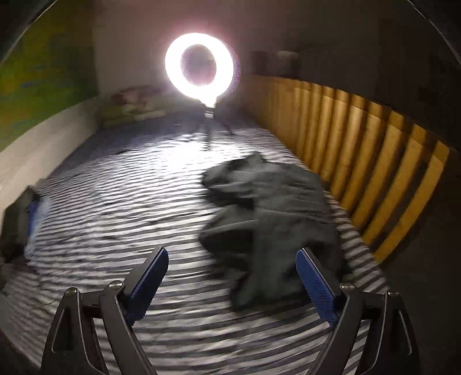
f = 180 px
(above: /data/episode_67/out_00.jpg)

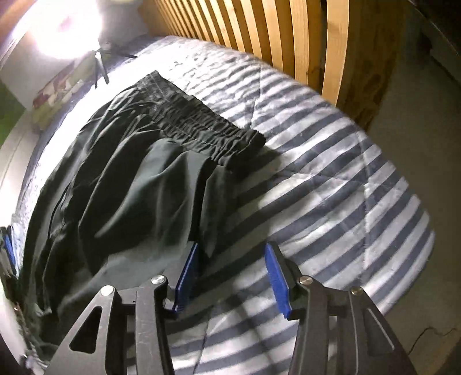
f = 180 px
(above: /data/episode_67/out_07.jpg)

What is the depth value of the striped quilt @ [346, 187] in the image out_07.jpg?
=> Roughly 118 millimetres.
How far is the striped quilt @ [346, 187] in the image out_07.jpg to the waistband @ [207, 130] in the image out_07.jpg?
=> roughly 131 millimetres
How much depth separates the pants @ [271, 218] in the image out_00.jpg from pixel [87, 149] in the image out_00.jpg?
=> Approximately 528 millimetres.
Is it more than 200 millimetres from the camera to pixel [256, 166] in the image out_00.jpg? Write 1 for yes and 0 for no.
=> 1
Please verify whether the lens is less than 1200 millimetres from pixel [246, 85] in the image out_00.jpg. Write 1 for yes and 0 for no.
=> 1
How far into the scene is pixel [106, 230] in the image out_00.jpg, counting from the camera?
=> 350 millimetres, roughly.
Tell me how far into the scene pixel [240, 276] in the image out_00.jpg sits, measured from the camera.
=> I'd say 253 millimetres.
